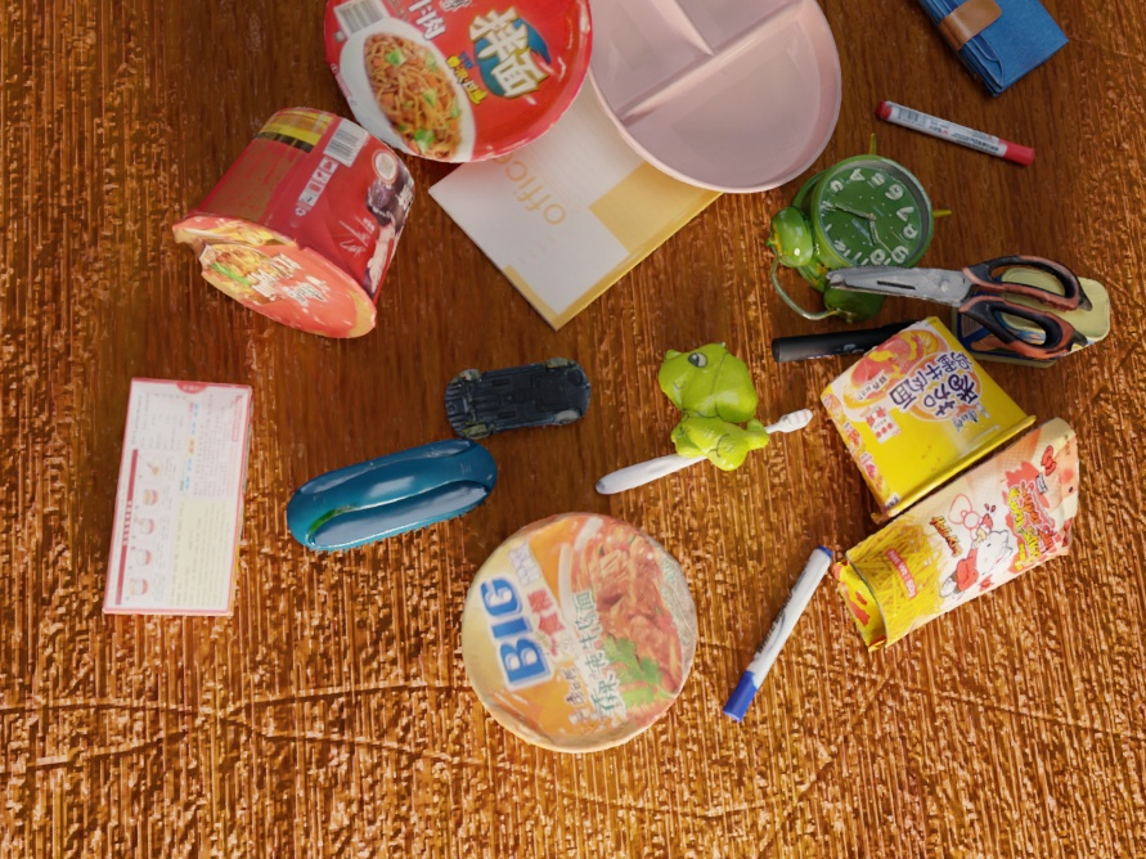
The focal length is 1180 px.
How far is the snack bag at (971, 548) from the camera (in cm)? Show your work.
Opposite edges: (845, 606), (1078, 458)
Real size ≈ 21.1 cm
Size in pixels = √((1078 - 845)² + (606 - 458)²) = 276 px
Distance = focal length × real size / size in pixels = 1180 × 21.1 / 276 = 90.2 cm
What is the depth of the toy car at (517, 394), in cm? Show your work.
Opposite edges: (445, 408), (591, 389)
Real size ≈ 10.7 cm
Size in pixels = √((591 - 445)² + (408 - 389)²) = 147 px
Distance = focal length × real size / size in pixels = 1180 × 10.7 / 147 = 85.9 cm
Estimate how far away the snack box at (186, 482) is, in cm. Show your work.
Opposite edges: (189, 380), (164, 614)
Real size ≈ 15.7 cm
Size in pixels = √((189 - 164)² + (614 - 380)²) = 235 px
Distance = focal length × real size / size in pixels = 1180 × 15.7 / 235 = 78.8 cm
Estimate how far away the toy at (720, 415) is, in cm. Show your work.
Opposite edges: (702, 346), (730, 471)
Real size ≈ 9.7 cm
Size in pixels = √((730 - 702)² + (471 - 346)²) = 128 px
Distance = focal length × real size / size in pixels = 1180 × 9.7 / 128 = 89.4 cm
